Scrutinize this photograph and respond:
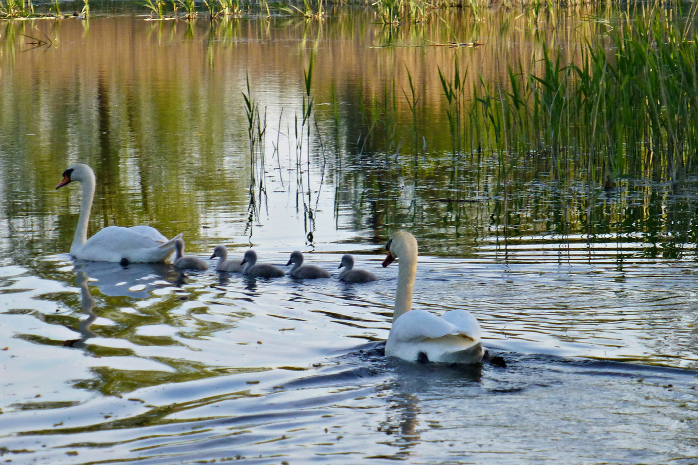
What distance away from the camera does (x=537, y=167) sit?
20.1 m

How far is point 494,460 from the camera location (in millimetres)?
7865

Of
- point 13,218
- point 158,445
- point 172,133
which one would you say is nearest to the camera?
point 158,445

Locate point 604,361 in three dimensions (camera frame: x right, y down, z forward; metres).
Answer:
(1.23, 0.62, 9.99)

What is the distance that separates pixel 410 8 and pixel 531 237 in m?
29.9

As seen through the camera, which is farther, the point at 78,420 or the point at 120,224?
the point at 120,224

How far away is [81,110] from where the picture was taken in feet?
91.1

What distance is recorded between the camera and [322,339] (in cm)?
1122

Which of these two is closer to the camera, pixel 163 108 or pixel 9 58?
pixel 163 108

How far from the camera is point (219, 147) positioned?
23270 millimetres

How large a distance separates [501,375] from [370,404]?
3.04 ft

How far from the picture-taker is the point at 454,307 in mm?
12122

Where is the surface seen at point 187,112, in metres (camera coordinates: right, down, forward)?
(-2.14, -1.59, 27.36)

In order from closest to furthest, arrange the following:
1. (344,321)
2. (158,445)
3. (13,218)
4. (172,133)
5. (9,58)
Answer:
(158,445) < (344,321) < (13,218) < (172,133) < (9,58)

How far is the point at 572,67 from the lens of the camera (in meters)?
18.8

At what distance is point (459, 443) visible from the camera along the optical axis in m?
8.26

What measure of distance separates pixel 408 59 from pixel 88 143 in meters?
11.0

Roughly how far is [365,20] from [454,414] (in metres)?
37.9

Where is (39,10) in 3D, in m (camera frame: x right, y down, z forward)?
(-7.80, -5.62, 52.16)

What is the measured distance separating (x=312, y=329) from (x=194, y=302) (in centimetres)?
161

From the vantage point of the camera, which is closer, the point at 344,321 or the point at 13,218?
the point at 344,321

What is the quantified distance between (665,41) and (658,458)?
12753 mm

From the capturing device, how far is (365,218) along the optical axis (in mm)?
17048
